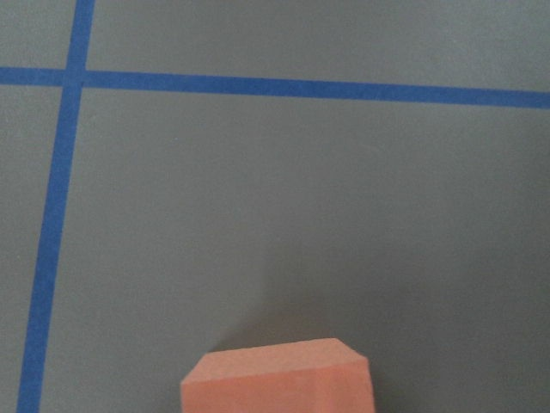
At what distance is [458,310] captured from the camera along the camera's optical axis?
0.195m

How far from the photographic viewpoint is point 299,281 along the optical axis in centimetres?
19.5

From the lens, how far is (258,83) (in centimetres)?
21.5

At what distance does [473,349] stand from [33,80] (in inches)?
10.32

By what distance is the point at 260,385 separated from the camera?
0.124 meters

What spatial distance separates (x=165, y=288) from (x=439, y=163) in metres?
0.153

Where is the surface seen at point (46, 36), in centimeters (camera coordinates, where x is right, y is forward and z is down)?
(-12.4, 21.6, -9.3)

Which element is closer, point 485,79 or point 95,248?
point 95,248

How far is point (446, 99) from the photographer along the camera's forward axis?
216mm

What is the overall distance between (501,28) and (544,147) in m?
0.073

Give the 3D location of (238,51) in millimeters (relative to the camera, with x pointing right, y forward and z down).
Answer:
(-20, 218, -86)

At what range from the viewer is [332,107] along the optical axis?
0.701 feet

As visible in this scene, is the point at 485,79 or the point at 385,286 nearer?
the point at 385,286

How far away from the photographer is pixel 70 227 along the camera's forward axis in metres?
0.197

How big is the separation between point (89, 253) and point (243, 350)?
88mm

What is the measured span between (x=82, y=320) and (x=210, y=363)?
0.075 m

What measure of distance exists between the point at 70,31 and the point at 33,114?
2.00 inches

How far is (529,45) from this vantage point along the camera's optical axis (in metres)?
0.224

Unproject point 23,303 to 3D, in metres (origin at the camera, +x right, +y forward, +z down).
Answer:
(-0.120, 0.189, 0.045)

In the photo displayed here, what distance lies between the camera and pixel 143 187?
0.202 metres
